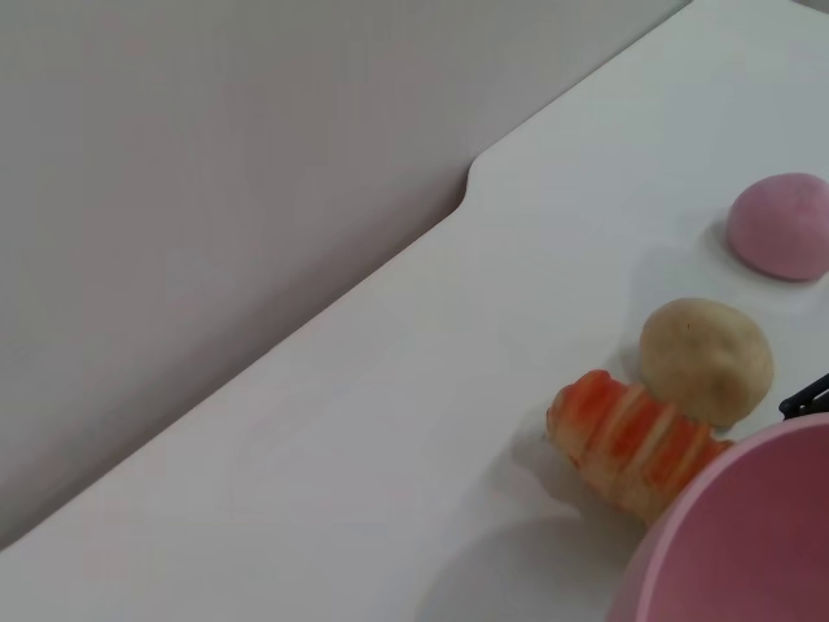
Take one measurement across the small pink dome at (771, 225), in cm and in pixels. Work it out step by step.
True size ≈ 5.9 cm
Edges: (771, 176), (771, 277)
Size in pixels = 277 - 176 = 101 px
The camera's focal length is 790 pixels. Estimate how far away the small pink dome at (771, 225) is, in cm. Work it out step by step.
Depth = focal length · true size / size in pixels = 790 · 5.9 / 101 = 46.1 cm
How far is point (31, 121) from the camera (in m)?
0.272
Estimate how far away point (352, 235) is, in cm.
46.6
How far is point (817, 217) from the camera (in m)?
0.440
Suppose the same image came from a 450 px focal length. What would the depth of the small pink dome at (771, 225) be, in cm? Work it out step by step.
Depth = focal length · true size / size in pixels = 450 · 5.9 / 101 = 26.3 cm
